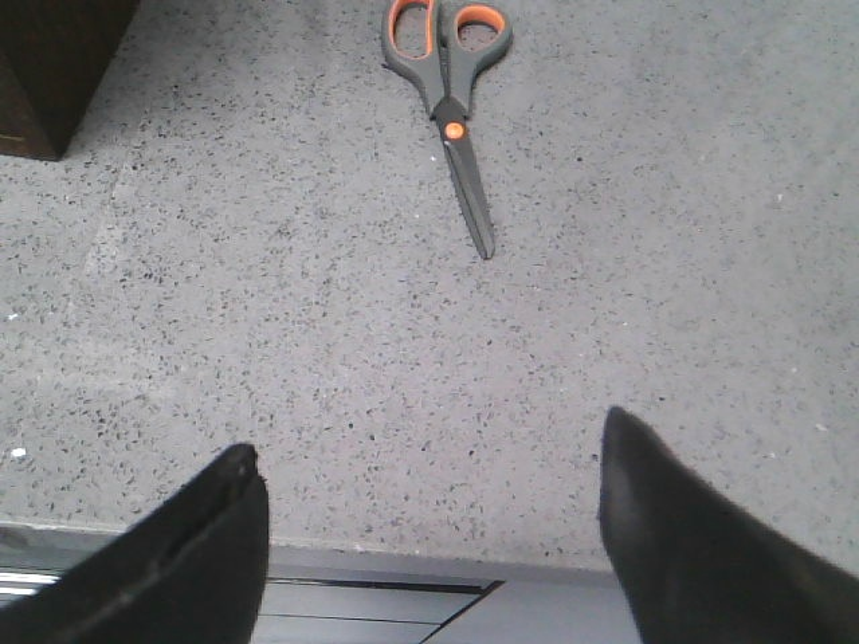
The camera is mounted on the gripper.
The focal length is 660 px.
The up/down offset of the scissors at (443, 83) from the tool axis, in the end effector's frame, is 57 mm up.
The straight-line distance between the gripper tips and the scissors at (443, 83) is 304 mm.
